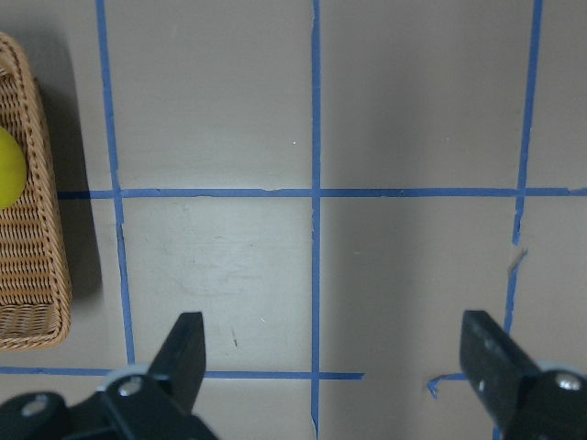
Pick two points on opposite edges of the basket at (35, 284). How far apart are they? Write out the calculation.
True size ~ 29.2 cm
Edges: (35, 86), (35, 347)
Size in the image = 347 - 86 = 261 px
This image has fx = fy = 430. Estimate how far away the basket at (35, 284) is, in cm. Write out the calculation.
Depth = focal length * true size / size in the image = 430 * 29.2 / 261 = 48.1 cm
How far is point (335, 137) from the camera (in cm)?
50.0
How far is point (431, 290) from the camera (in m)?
0.53
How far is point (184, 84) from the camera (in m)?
0.49
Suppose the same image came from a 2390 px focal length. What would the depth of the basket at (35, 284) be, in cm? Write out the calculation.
Depth = focal length * true size / size in the image = 2390 * 29.2 / 261 = 267.4 cm
